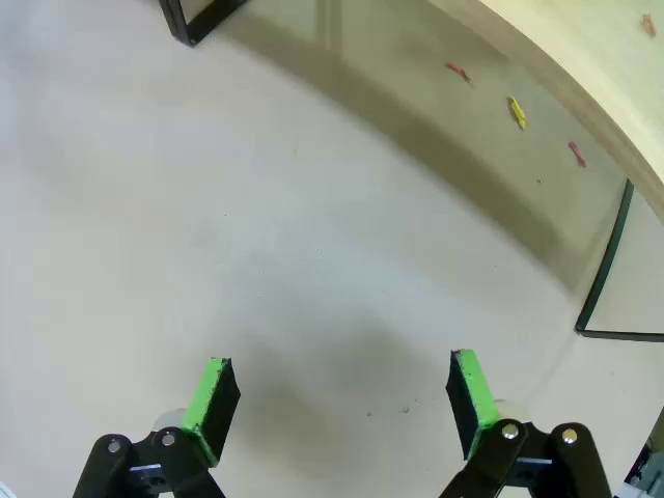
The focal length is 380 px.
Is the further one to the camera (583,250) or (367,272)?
(583,250)

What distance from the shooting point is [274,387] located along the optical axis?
0.234 metres

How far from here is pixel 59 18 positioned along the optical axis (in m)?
0.240

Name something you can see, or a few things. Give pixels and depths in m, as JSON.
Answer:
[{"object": "yellow scrap", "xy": [516, 112], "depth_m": 0.277}]

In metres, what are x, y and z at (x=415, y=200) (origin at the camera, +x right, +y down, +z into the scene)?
(0.059, -0.039, 0.257)

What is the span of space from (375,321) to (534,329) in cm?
13.0

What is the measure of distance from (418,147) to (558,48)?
0.529 ft

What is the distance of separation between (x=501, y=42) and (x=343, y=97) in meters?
0.159

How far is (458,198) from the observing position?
261 mm

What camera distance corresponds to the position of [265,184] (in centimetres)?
24.7

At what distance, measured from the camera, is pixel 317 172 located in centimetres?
25.1

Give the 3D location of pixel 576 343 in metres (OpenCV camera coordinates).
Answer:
(0.205, 0.073, 0.262)

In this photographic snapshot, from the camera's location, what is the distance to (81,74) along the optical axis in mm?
238

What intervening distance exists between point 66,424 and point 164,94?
0.858 ft

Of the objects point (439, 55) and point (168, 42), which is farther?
point (439, 55)

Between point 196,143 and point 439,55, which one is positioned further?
point 439,55

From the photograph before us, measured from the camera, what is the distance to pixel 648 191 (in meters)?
0.117

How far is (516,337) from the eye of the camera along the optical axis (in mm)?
256
